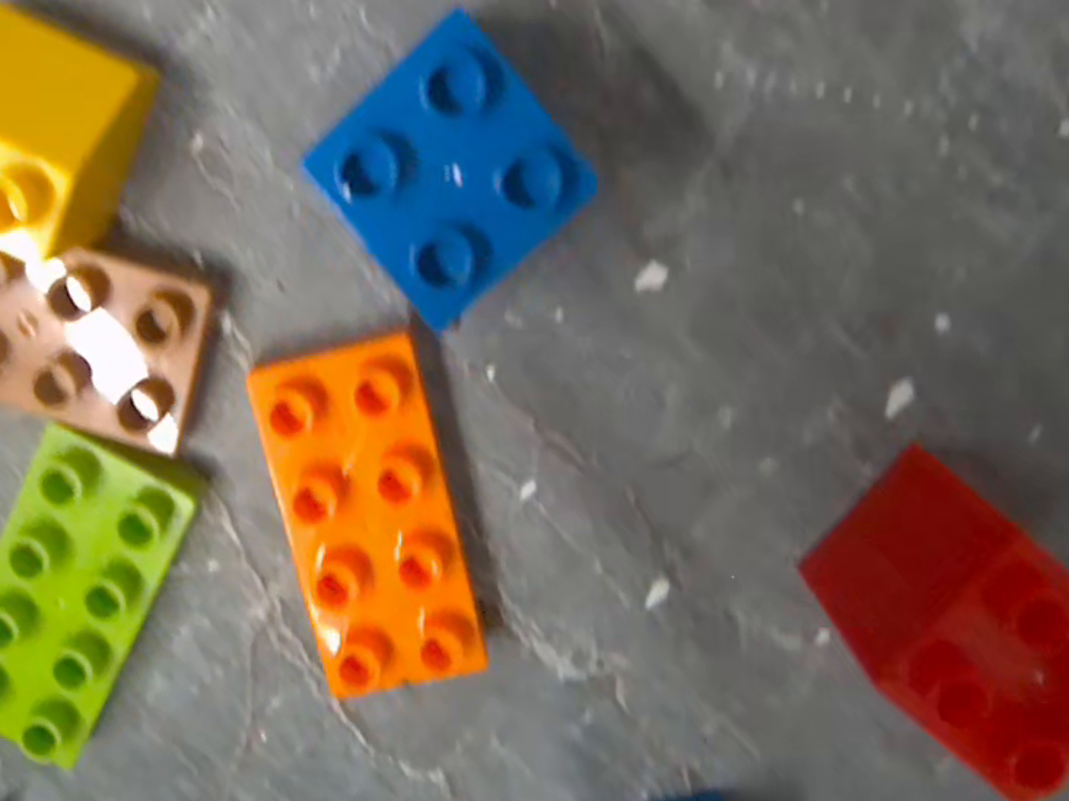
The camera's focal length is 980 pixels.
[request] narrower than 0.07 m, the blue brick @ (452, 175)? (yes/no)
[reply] yes
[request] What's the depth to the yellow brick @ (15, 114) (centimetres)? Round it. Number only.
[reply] 16
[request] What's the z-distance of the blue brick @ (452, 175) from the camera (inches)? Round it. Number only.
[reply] 6
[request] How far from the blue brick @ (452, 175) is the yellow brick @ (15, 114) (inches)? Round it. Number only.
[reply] 3
